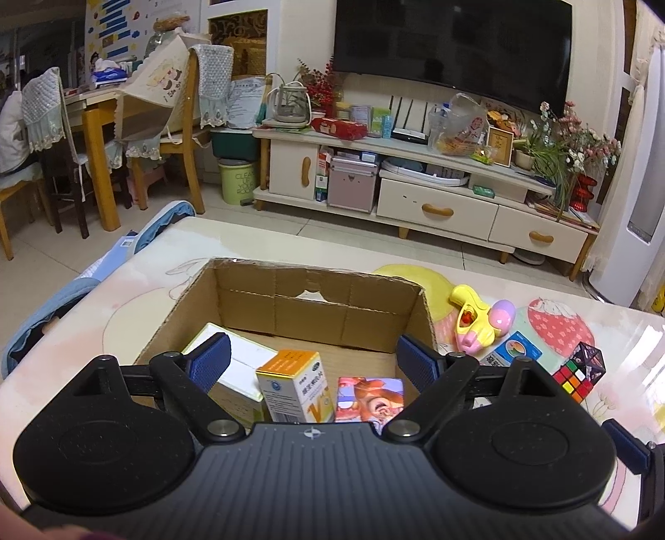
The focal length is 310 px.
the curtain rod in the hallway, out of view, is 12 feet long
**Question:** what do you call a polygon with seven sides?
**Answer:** a heptagon

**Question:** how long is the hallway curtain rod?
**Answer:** the hallway curtain rod is 12 feet long.

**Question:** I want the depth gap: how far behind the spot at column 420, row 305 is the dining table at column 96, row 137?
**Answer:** The dining table at column 96, row 137 is farther by 739 millimeters.

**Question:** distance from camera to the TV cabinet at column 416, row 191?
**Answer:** 1228 millimeters, roughly.

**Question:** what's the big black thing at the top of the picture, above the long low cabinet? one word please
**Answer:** tv

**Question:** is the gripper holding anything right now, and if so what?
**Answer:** no, nothing is gripped

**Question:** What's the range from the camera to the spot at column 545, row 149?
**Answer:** Looks like 1131 millimeters.

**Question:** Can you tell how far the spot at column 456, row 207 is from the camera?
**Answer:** 1216 millimeters from the camera.

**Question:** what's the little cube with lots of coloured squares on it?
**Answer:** a rubik's cube style puzzle

